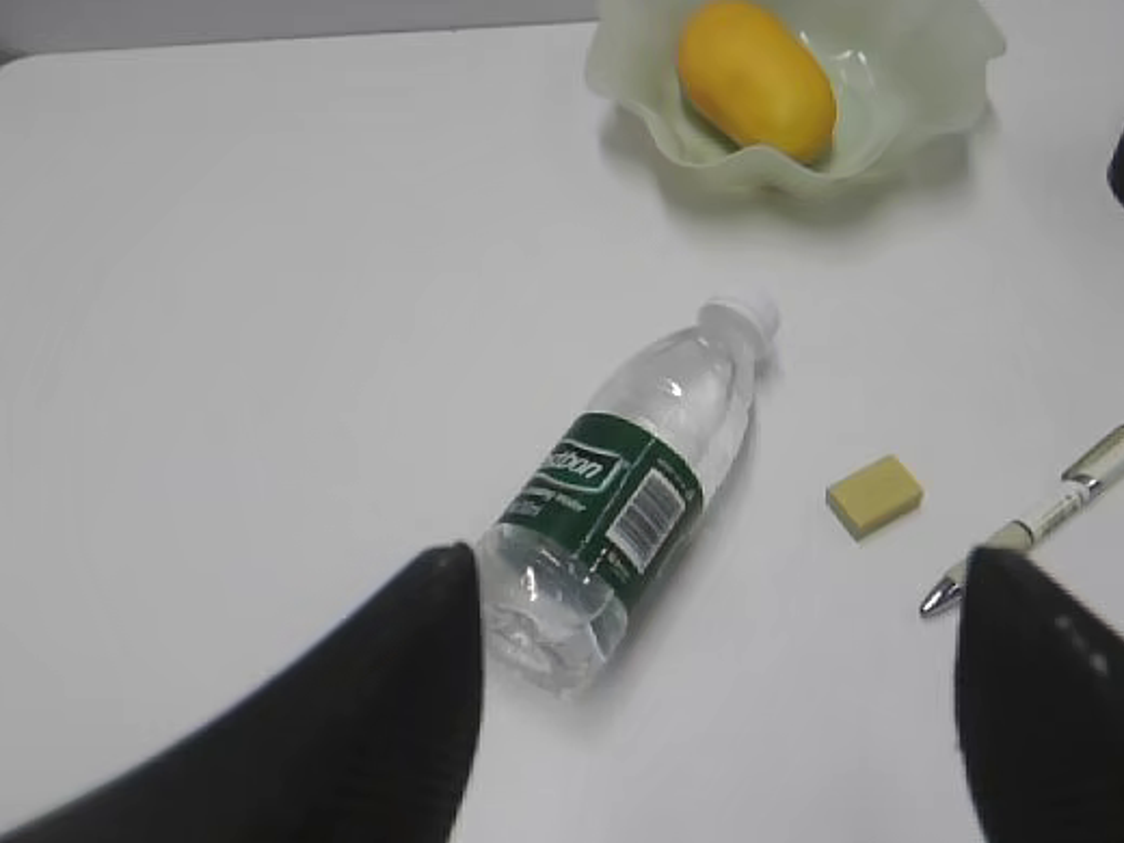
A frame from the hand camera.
If the arm reached for the image centre instead of the mango, which way would it be off from the mango, left or right? left
If I poke the mango on its left side, will it slide toward the centre of the photo? no
Relative to the bottle @ (608, 511), does the mango belong to the foreground or the background of the shot? the background
Should the photographer's focus distance for the mango be set nearer or farther compared with that for the bottle @ (608, 511)? farther
Treated as a south-up map, would the mango lie to the north of the bottle @ (608, 511)? no
